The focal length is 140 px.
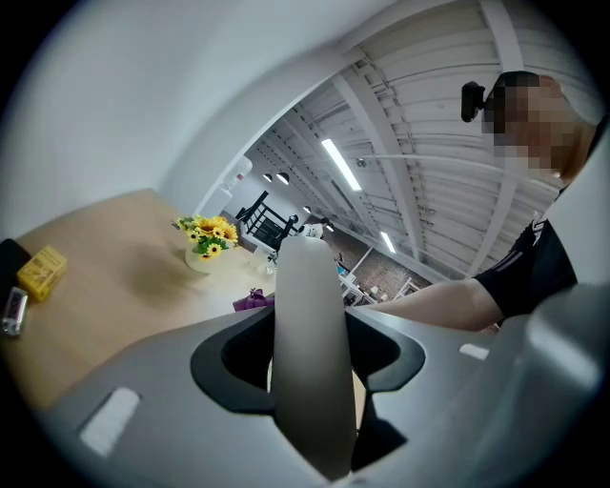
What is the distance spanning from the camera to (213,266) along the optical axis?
423 millimetres

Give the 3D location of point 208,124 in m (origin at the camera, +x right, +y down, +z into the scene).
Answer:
(-0.591, -0.691, 0.625)

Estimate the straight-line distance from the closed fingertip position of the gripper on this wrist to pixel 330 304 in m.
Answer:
0.014

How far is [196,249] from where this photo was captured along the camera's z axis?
334 millimetres

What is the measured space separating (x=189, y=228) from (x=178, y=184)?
0.691m

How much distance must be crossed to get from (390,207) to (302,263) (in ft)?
12.817

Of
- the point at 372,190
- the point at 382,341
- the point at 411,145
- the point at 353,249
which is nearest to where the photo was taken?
the point at 382,341

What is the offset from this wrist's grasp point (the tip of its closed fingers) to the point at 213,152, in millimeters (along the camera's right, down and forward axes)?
(-627, -630, 670)

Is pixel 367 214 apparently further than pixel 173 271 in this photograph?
Yes

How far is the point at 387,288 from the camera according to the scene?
4086 mm

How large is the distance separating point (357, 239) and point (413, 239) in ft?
7.563

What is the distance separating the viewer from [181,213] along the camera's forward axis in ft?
1.907

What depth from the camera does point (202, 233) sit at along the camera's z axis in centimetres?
34.5

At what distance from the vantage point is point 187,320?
234mm

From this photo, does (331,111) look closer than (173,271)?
No

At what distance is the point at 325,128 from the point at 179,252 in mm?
3258

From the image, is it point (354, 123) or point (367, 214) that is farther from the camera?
point (367, 214)

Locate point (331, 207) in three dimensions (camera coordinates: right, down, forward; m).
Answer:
(0.910, -1.181, 5.225)

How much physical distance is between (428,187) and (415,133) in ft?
3.175

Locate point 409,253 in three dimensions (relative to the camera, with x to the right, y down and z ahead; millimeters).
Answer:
(3342, 459, 4100)

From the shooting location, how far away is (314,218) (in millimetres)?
5520

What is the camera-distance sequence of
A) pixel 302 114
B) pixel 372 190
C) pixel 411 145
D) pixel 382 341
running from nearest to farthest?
pixel 382 341, pixel 411 145, pixel 302 114, pixel 372 190

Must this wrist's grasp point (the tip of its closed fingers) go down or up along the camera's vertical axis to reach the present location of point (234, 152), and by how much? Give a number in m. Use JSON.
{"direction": "up", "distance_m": 0.652}

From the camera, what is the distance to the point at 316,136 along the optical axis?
298.2 centimetres

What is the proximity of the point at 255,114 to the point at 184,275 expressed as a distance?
3.551ft

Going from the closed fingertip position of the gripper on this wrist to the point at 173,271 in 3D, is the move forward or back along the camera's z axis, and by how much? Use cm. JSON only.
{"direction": "forward", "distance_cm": 19.8}

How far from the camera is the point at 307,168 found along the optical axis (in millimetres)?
4729
